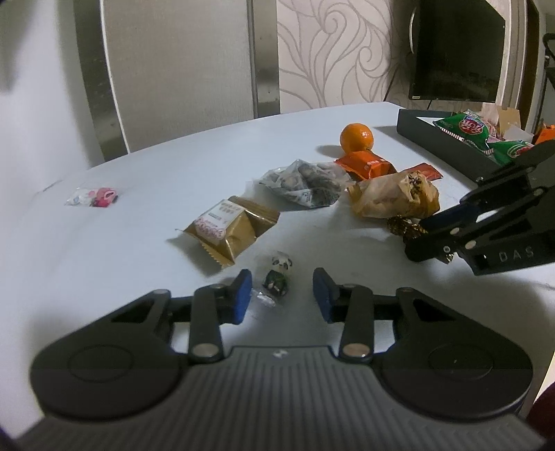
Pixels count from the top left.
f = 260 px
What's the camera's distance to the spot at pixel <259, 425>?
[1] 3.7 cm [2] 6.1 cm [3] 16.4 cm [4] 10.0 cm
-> [1] 3.7 cm
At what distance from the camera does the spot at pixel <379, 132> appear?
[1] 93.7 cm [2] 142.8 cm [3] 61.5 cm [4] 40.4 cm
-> [4] 40.4 cm
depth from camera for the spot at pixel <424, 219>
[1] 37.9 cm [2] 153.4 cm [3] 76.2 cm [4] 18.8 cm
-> [4] 18.8 cm
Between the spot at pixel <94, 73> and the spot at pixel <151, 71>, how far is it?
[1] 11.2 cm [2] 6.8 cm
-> [1] 11.2 cm
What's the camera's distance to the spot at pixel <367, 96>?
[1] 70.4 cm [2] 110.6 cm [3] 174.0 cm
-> [1] 70.4 cm
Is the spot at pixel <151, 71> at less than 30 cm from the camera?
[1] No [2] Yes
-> [1] No
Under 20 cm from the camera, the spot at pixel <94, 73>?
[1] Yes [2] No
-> [2] No
